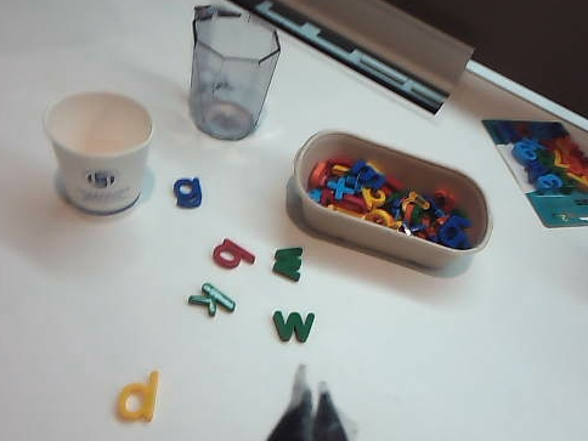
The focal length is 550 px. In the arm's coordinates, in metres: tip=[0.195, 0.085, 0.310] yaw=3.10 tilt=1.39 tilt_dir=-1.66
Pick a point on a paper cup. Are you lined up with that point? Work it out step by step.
Paper cup: pixel (99, 130)
Spot straight below the gripper: below the image
Gap right in the image ≈ -0.157 m
Gap up in the image ≈ 0.314 m
Image right, in the arm's axes = (cos(yaw), sin(yaw)) = (cos(3.10), sin(3.10)) = (-0.999, 0.042)
Image up, in the arm's axes = (-sin(yaw), cos(yaw)) = (-0.042, -0.999)
Move = gap right × image right + gap up × image up = -0.157 × (-0.999, 0.042) + 0.314 × (-0.042, -0.999) = (0.144, -0.320) m
Goal = tip + move = (0.195, 0.085) + (0.144, -0.320) = (0.339, -0.235) m
Distance to move = √(0.144² + (-0.320)²) = 0.351 m
Lined up (within 0.02 m)? 0.351 ≥ 0.02, so no
